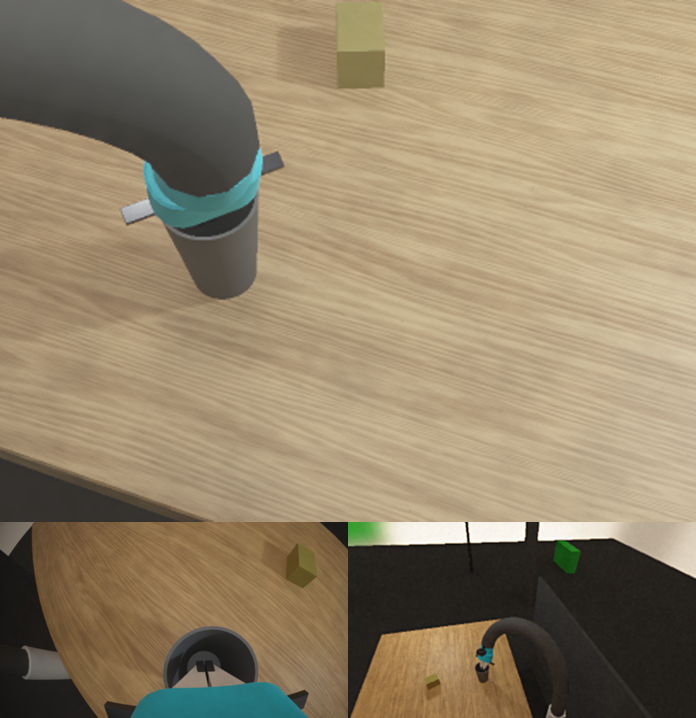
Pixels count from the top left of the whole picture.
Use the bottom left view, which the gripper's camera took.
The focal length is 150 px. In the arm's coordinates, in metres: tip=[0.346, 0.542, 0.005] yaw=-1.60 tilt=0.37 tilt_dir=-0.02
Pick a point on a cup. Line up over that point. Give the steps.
Cup: pixel (213, 649)
Going straight down, the gripper lands at: (200, 665)
Gap right in the picture ≈ 0.017 m
Gap up in the picture ≈ 0.024 m
Picture right, in the arm's axes = (cos(yaw), sin(yaw)) = (cos(-1.60), sin(-1.60)) = (-0.029, -1.000)
Picture up, in the arm's axes = (-sin(yaw), cos(yaw)) = (1.000, -0.029)
Move = gap right × picture right + gap up × picture up = 0.017 × (-0.029, -1.000) + 0.024 × (1.000, -0.029) = (0.024, -0.018) m
New position = tip + move = (0.346, 0.542) + (0.024, -0.018) = (0.370, 0.524) m
Length of the move = √(0.024² + (-0.018)²) = 0.030 m
Already lined up (within 0.02 m)? 0.030 ≥ 0.02, so no
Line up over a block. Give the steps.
Block: pixel (301, 566)
Going straight down, the gripper lands at: (200, 665)
Gap right in the picture ≈ 0.192 m
Gap up in the picture ≈ 0.151 m
Picture right, in the arm's axes = (cos(yaw), sin(yaw)) = (cos(-1.60), sin(-1.60)) = (-0.029, -1.000)
Picture up, in the arm's axes = (-sin(yaw), cos(yaw)) = (1.000, -0.029)
Move = gap right × picture right + gap up × picture up = 0.192 × (-0.029, -1.000) + 0.151 × (1.000, -0.029) = (0.145, -0.196) m
New position = tip + move = (0.346, 0.542) + (0.145, -0.196) = (0.491, 0.346) m
Length of the move = √(0.145² + (-0.196)²) = 0.244 m
Already lined up (within 0.02 m)? 0.244 ≥ 0.02, so no
